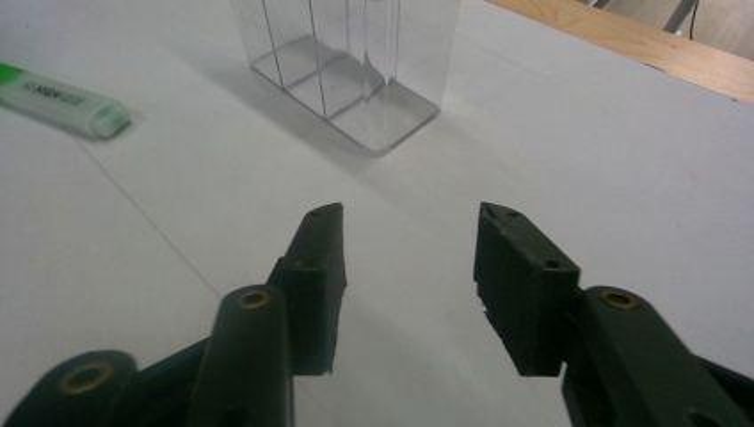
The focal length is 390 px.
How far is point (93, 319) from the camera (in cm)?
16.1
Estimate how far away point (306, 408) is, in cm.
14.1
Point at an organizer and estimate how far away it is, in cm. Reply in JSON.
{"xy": [356, 61], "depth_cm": 17.4}
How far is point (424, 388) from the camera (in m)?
0.145
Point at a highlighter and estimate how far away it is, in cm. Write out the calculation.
Position in the image: (61, 102)
Opposite edges: (55, 124), (68, 83)
Size in the image = sqrt((68 - 55)^2 + (124 - 83)^2) = 43 px
Actual size ≈ 2.7 cm
Depth = focal length * actual size / size in the image = 390 * 2.7 / 43 = 24.5 cm
